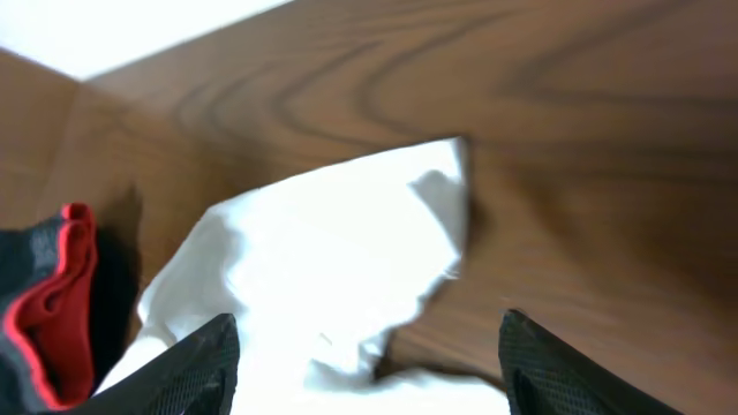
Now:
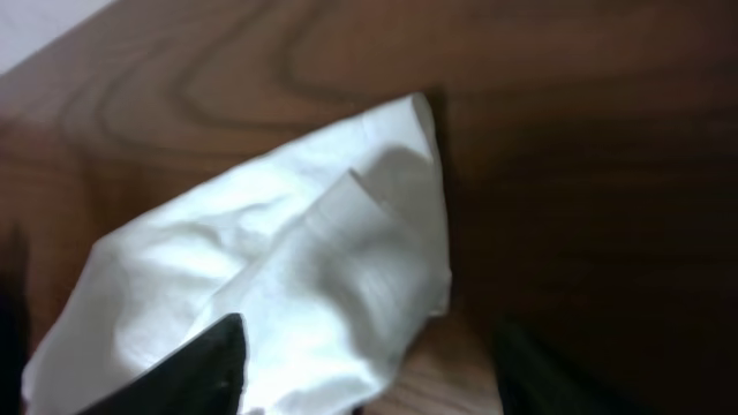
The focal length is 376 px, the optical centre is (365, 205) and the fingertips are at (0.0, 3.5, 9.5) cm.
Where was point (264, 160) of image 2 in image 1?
[344, 165]
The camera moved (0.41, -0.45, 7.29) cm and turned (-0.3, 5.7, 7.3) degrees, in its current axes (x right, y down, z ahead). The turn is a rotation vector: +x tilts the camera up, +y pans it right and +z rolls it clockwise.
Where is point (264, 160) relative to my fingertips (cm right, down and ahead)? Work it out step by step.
Match in image 1: (344, 165)
Lens distortion: small
Corrected for the turn = (344, 165) rotated by (0.3, -5.7, -7.3) degrees = (301, 168)
Shift in x = 301 − 264 = 37 px
Pixels from centre = 301 − 365 = -64 px
Depth = (focal length × move right − pixels from centre × move ahead) / shift = (376 × 0.41 − (-64) × 7.29) / 37 = (154.16 − (-466.56)) / 37 = 620.72 / 37 = 16.8 cm
Right of the camera = (x − centre x) × depth / focal length = (264 − 365) × 16.8 / 376 = -4.5 cm
Down from the camera = (y − centre y) × depth / focal length = (160 − 205) × 16.8 / 376 = -2.0 cm
From the fingertips = (right, down, depth) − fingertips = (-4.5, -2.0, 16.8) − (0.0, 3.5, 9.5) = (-4.5, -5.5, 7.3) cm
Would closing now pinch that exact spot? no
